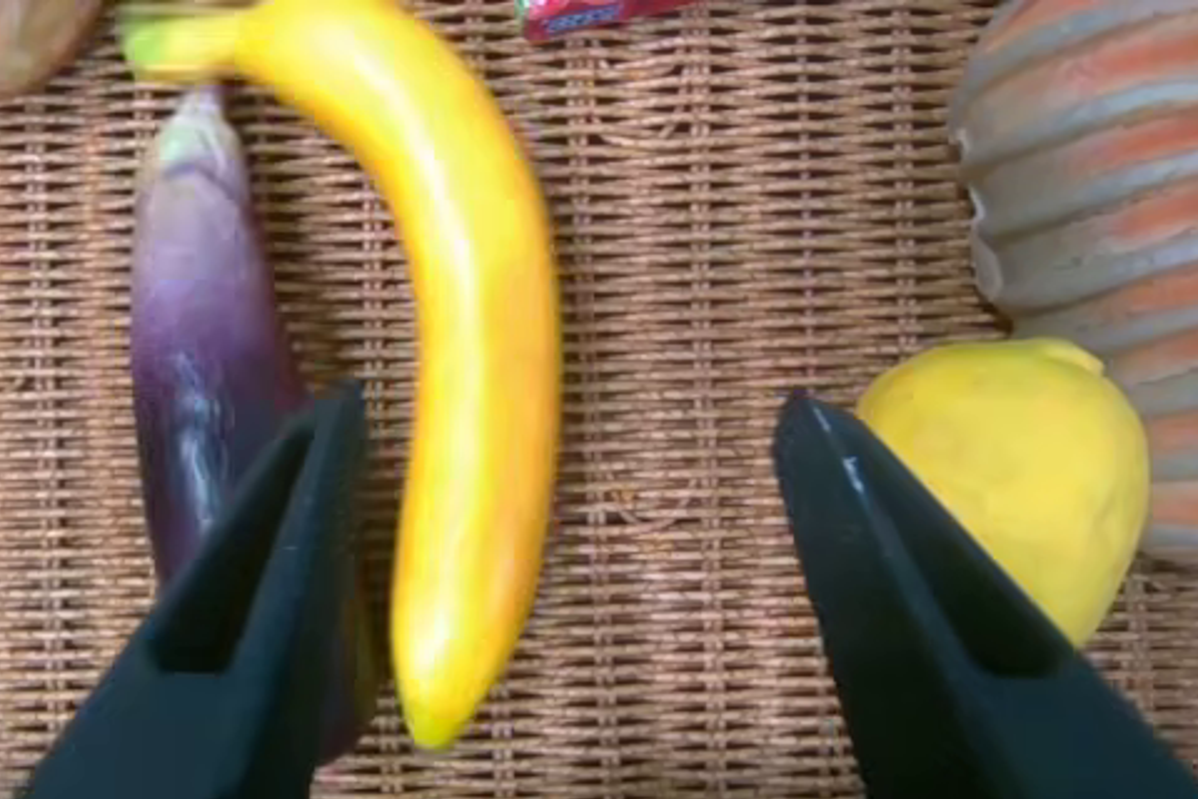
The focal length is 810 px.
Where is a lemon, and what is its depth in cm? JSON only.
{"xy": [1014, 475], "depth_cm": 15.1}
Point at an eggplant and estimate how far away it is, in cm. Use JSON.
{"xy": [215, 325], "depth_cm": 16.7}
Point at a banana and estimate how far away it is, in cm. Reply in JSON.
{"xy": [462, 375], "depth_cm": 16.9}
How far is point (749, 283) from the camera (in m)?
0.208
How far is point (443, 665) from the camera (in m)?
0.166
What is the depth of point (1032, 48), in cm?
18.4
